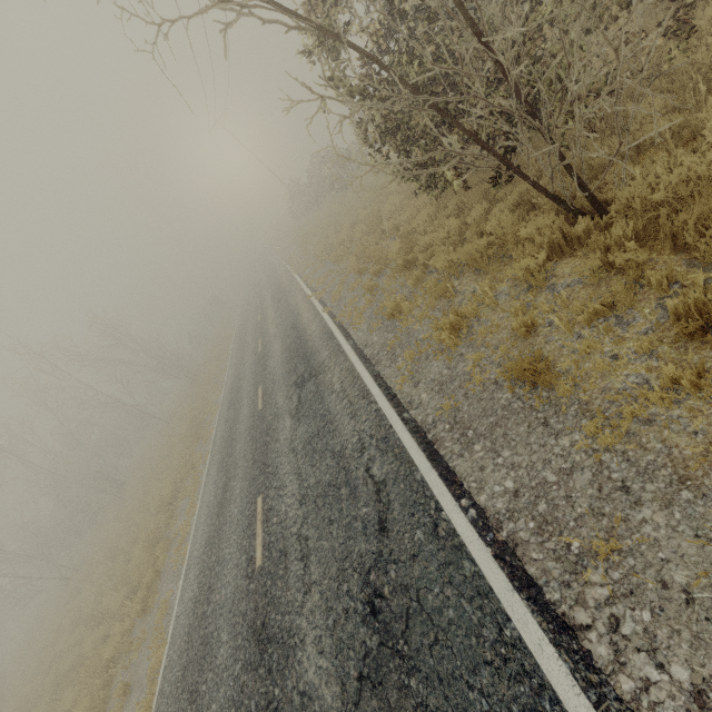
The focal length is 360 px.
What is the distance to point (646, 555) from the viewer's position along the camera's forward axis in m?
2.73

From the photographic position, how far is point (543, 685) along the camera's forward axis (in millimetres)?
2643

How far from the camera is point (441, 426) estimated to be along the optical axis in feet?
17.0

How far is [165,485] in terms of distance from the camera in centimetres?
1529

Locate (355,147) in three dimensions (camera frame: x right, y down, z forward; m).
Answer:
(-0.04, -13.44, 22.94)

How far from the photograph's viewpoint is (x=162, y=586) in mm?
10422

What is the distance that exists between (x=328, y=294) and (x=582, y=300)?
1056 cm

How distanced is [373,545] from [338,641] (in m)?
1.08

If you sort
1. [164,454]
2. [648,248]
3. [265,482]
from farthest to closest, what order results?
1. [164,454]
2. [265,482]
3. [648,248]

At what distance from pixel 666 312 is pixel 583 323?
0.75 metres

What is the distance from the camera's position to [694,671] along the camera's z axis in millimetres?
2252

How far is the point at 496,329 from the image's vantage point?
212 inches

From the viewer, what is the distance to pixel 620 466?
3.19 m

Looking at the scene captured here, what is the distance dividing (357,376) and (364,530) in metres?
3.48

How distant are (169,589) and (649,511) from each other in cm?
1159

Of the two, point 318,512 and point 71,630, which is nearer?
point 318,512

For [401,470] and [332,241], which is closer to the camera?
[401,470]

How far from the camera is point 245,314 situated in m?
30.7

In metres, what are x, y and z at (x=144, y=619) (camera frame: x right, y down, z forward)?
(-6.06, 7.52, 10.18)

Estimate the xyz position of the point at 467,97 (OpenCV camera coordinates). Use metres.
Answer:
(1.38, -3.20, 4.40)

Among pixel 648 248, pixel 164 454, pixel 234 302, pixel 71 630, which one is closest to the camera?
pixel 648 248

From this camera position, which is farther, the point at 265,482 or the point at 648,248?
the point at 265,482
